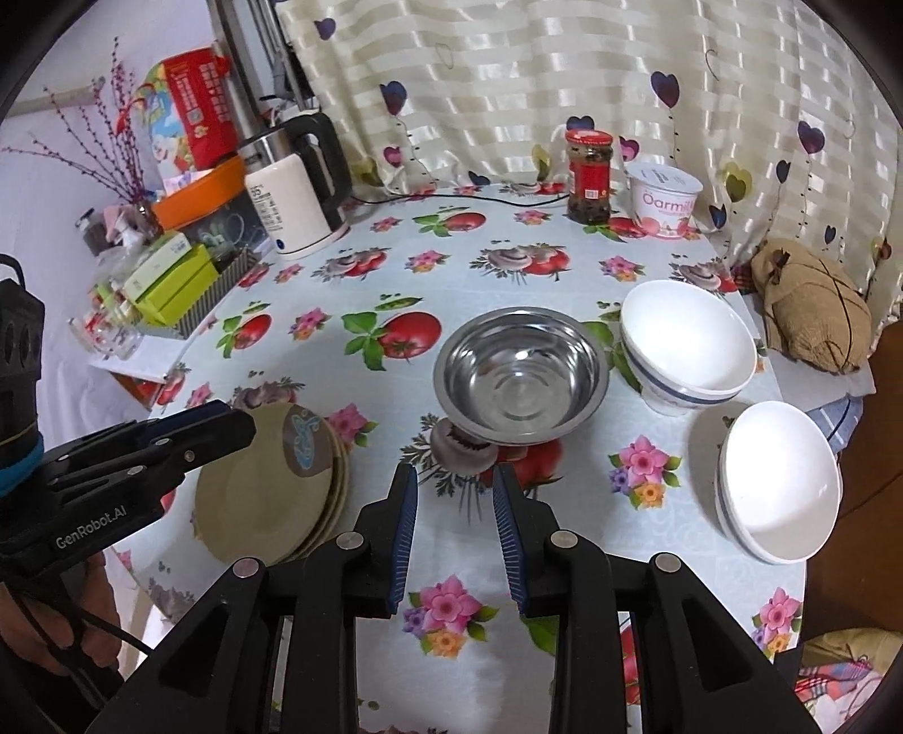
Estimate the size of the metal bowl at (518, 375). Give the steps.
Real size ≈ 12.4 cm
Edge pixels: (438, 400), (600, 352)
Size in pixels = sqrt((600 - 438)^2 + (400 - 352)^2) = 169 px
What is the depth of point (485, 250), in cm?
42.0
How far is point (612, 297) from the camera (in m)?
0.327
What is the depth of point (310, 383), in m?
0.331
